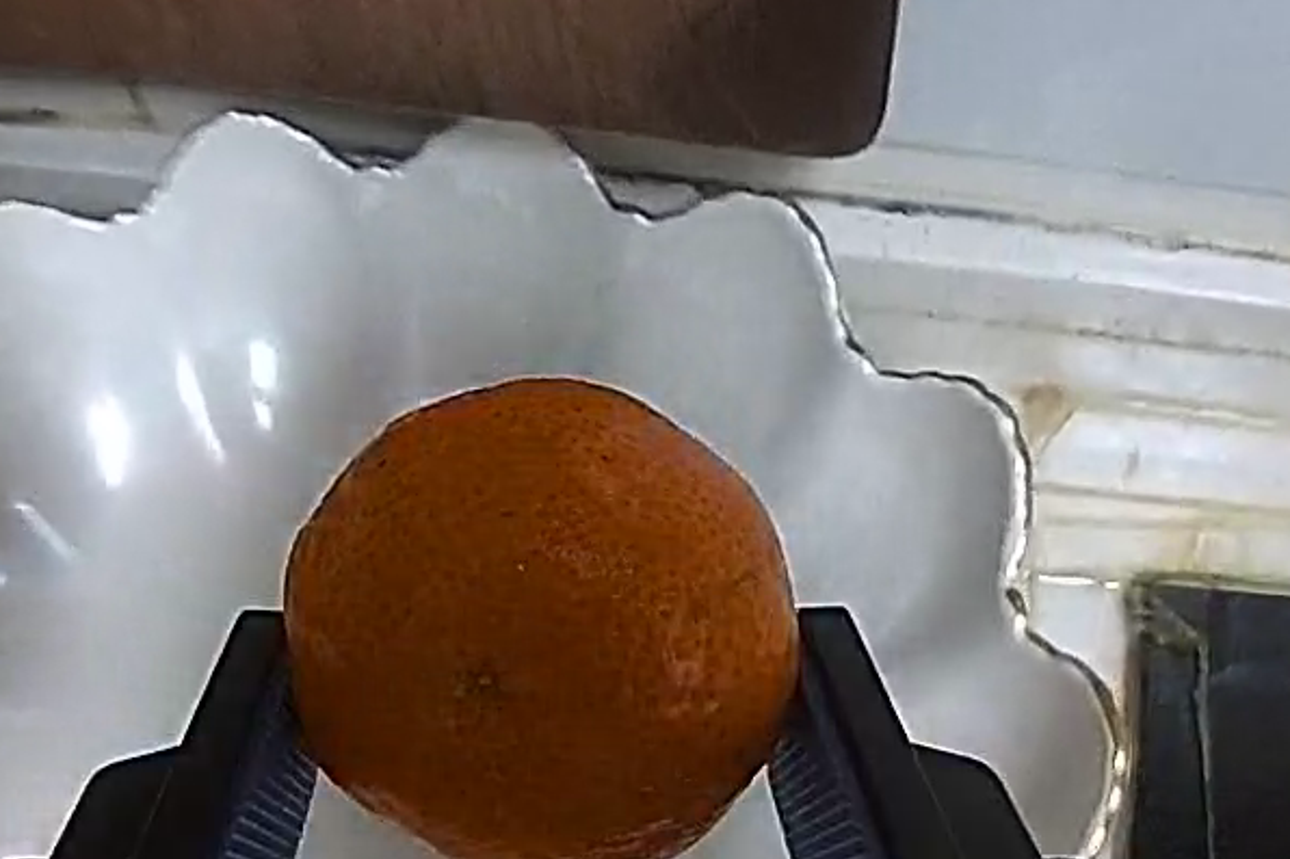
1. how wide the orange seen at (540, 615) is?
4.2 cm
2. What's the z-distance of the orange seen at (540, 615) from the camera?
9.8 cm
